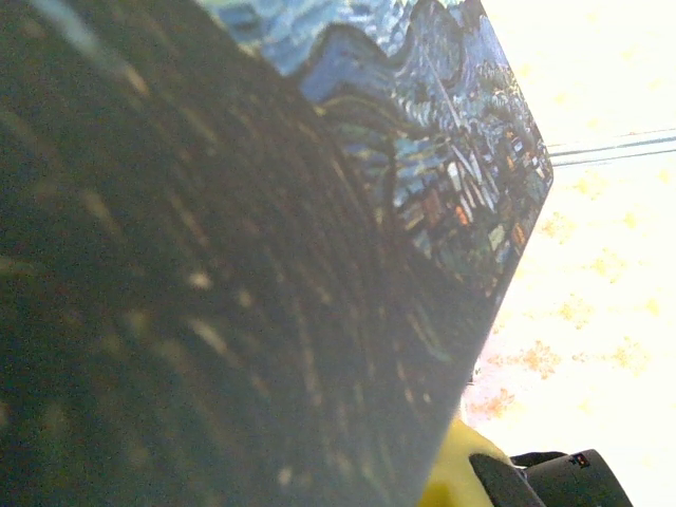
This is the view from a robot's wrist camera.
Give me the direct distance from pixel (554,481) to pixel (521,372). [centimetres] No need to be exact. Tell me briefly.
My estimate is 46 cm.
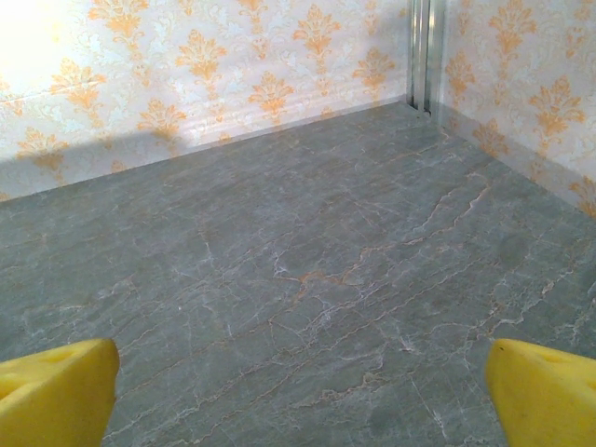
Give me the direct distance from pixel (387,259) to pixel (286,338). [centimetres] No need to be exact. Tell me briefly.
My estimate is 9 cm.
